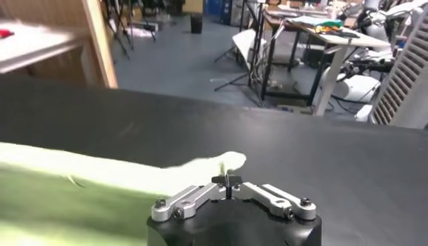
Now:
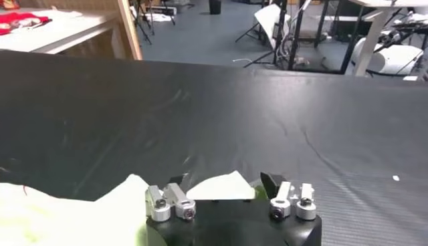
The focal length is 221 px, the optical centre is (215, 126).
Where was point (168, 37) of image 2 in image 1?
[147, 53]
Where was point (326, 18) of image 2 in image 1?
[298, 45]
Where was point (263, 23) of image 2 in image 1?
[240, 46]
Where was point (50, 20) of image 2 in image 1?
[12, 34]
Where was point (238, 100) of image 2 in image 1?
[188, 136]
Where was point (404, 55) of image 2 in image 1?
[365, 84]
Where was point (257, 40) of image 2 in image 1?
[235, 61]
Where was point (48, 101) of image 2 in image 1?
out of view
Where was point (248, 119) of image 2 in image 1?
[193, 158]
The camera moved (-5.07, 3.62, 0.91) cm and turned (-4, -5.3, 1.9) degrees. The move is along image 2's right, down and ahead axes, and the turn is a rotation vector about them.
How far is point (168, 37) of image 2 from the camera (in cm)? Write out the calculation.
In image 1: (147, 53)
Lens distortion: small
With the camera's turn undone = (147, 53) rotated by (4, 5.3, -1.9) degrees = (165, 39)
Shift in x = 165 − 168 = -3 px, too small to triangulate
Estimated depth ≈ 343.2 cm
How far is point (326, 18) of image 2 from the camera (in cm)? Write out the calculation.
In image 1: (298, 45)
Lens distortion: small
With the camera's turn undone = (298, 45) rotated by (4, 5.3, -1.9) degrees = (322, 20)
Shift in x = 322 − 326 = -4 px, too small to triangulate
Estimated depth ≈ 343.1 cm
